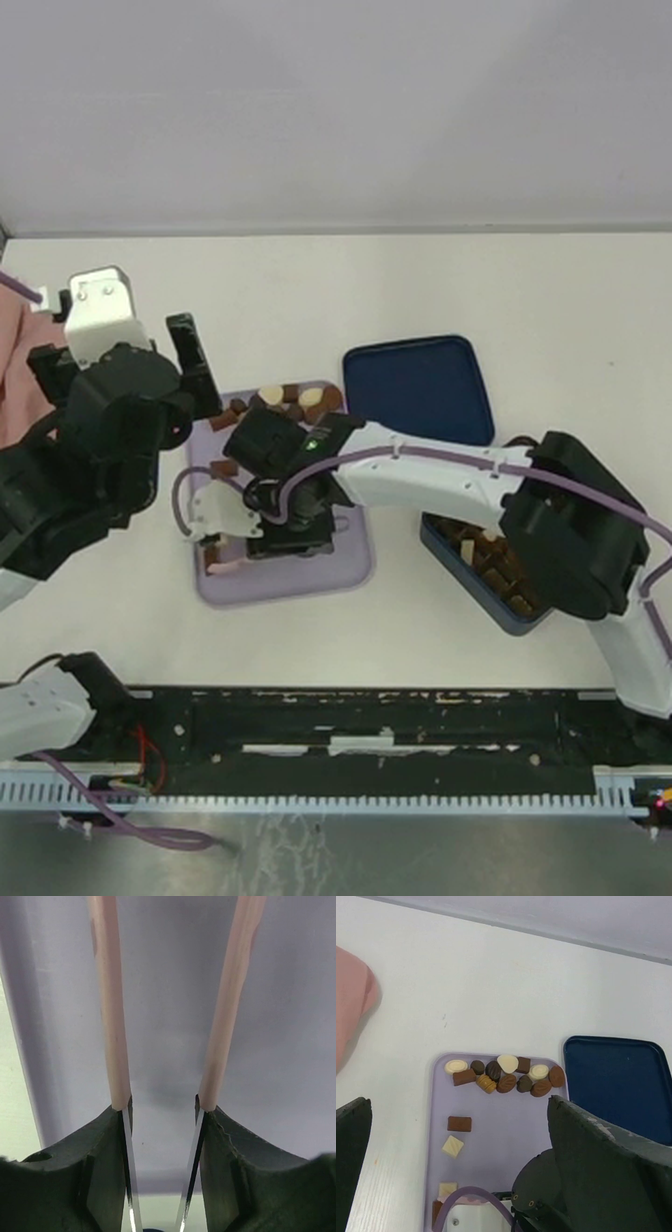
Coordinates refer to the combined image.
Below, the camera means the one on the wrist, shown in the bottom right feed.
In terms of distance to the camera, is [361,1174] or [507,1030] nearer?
[361,1174]

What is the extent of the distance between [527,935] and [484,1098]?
1.195 ft

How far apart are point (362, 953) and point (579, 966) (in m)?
0.424

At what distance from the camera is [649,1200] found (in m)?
0.073

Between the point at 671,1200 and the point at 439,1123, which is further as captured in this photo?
the point at 439,1123

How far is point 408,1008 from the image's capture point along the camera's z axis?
0.511 metres

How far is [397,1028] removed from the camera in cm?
49.1

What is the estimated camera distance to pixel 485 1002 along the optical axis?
550 mm

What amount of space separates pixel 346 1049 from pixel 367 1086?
0.073m

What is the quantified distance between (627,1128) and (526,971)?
33.2 cm

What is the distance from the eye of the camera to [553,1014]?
0.573 meters

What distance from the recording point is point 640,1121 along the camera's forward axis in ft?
1.723

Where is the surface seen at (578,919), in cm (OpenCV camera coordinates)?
(14.8, -29.2, 63.7)

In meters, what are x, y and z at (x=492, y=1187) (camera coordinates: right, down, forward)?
(-0.018, 0.176, 0.431)

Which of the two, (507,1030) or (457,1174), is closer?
(457,1174)

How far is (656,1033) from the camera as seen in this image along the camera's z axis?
1.988 feet

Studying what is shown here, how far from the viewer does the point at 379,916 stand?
1.884ft
